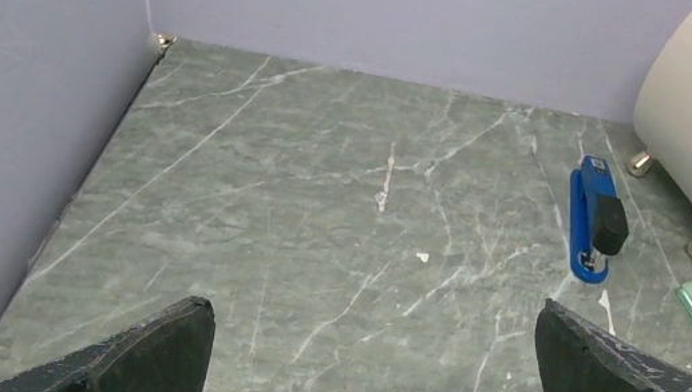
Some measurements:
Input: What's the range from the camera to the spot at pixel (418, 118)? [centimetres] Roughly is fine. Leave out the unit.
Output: 68
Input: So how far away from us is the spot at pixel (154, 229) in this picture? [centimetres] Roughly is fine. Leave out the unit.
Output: 53
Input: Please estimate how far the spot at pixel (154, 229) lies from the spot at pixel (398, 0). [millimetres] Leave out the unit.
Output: 363
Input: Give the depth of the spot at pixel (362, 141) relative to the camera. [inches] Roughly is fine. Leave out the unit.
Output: 25
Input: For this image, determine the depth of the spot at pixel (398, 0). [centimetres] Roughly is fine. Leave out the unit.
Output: 66
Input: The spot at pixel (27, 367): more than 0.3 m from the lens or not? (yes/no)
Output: Yes.
